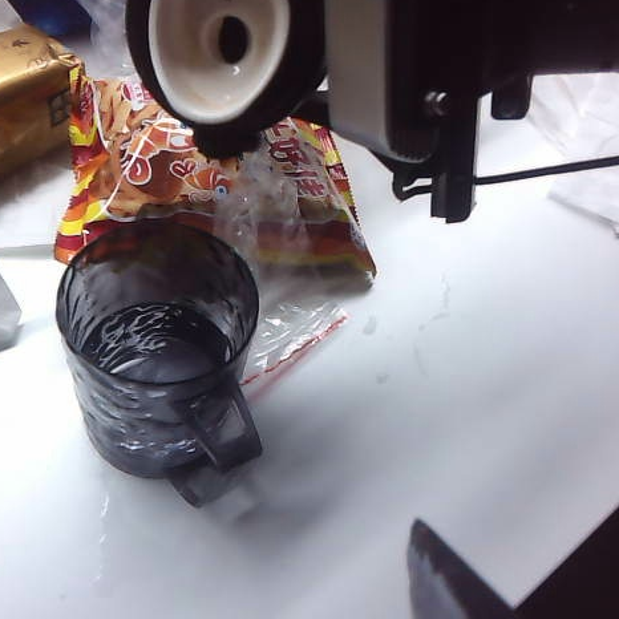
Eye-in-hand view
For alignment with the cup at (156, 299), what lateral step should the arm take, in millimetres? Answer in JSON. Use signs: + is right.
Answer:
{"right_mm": -26}
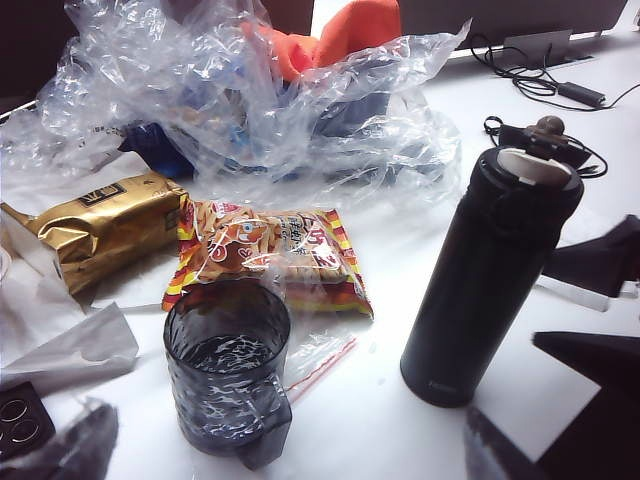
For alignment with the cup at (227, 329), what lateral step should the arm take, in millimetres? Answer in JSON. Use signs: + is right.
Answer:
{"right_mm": -66}
